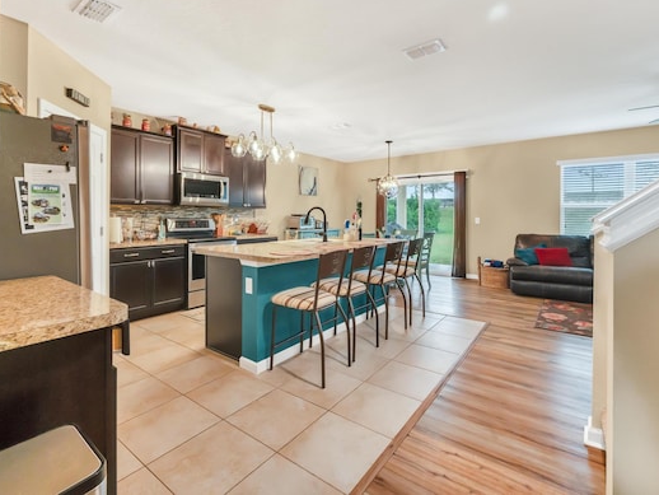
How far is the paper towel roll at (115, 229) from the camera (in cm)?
385.4
